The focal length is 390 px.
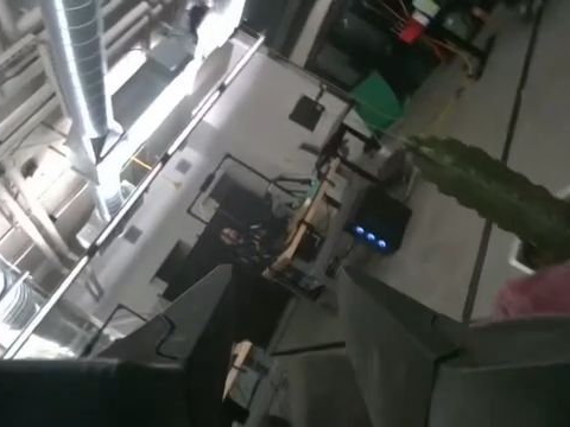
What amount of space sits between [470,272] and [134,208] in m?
3.196

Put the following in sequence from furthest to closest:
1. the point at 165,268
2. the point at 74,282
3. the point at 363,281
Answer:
the point at 165,268 → the point at 74,282 → the point at 363,281

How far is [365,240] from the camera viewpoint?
11.986 ft

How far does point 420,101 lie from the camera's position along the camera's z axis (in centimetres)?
522.3

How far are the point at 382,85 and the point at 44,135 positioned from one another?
12.990 feet

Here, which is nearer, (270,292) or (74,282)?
(74,282)

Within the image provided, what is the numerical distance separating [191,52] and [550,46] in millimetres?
3112

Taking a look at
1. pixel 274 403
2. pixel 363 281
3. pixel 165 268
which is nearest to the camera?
pixel 363 281

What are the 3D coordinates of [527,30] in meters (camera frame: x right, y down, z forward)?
(2.158, -1.638, 3.612)

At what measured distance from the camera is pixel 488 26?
4487 millimetres

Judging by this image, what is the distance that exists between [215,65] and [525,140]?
3352 millimetres

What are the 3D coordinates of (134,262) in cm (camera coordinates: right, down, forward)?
(-160.4, 52.5, 397.6)

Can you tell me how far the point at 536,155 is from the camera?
249.4cm

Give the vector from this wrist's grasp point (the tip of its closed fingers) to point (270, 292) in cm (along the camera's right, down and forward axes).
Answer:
(-20.7, 102.2, 496.7)

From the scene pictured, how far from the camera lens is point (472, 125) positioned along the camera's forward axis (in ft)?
11.647

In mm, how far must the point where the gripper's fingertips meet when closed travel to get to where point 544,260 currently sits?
531

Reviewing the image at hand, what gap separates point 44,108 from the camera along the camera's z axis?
2896 millimetres

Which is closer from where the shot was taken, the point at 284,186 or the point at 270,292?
the point at 284,186

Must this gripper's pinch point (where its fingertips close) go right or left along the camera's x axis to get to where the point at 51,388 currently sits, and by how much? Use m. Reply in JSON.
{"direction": "left", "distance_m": 0.023}

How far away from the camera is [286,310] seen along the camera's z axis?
5.153 meters

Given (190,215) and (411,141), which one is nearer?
(411,141)

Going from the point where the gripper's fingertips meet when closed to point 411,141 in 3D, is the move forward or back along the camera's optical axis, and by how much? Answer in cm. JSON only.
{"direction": "forward", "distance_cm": 37.5}

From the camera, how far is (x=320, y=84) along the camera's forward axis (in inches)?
187.63

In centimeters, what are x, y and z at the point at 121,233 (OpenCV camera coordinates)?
(-177.7, 21.3, 404.3)

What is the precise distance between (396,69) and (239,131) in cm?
216.0

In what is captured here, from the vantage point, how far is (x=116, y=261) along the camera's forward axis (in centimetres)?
395.8

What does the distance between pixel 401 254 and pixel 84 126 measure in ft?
9.416
